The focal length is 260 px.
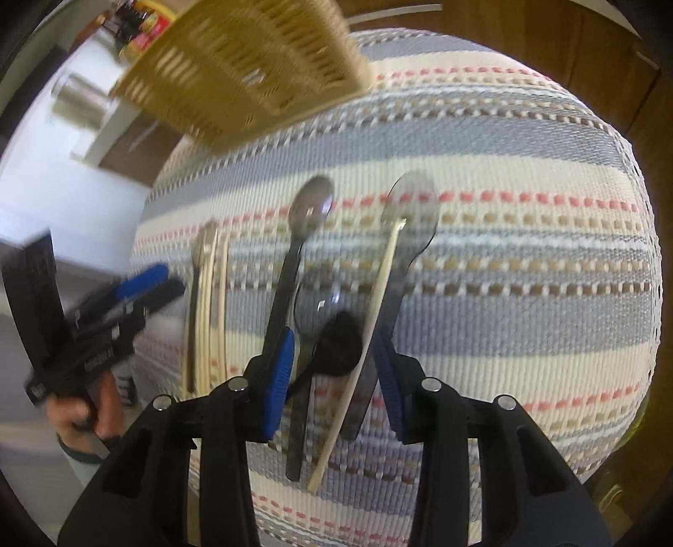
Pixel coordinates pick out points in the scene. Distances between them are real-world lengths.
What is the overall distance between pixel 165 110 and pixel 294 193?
0.494 feet

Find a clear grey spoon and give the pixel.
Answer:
[318,303]

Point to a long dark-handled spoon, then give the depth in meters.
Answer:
[295, 260], 0.180 meters

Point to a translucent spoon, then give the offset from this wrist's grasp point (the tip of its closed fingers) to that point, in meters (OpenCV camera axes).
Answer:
(413,210), offset (0.047, -0.076, 0.022)

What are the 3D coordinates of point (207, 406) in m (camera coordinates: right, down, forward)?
(-0.040, 0.042, 0.067)

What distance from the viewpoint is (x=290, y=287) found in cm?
17.8

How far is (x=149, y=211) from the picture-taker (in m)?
0.300

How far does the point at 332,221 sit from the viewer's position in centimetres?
17.2

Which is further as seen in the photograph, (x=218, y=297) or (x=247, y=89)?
(x=218, y=297)

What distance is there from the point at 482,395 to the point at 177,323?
10.74 inches

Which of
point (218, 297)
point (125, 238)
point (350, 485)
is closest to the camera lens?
point (350, 485)

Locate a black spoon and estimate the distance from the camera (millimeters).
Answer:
(338, 344), 155 millimeters

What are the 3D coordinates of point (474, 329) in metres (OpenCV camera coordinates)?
(0.077, 0.031, 0.127)

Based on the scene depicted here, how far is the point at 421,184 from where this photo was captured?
0.495ft

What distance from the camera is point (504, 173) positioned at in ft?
0.423

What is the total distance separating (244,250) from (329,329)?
3.86 inches

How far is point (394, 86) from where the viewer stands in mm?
169

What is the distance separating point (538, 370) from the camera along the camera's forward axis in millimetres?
107

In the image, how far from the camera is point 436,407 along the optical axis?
6.6 centimetres

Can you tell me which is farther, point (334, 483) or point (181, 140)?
point (181, 140)

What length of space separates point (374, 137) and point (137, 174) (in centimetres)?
65.1
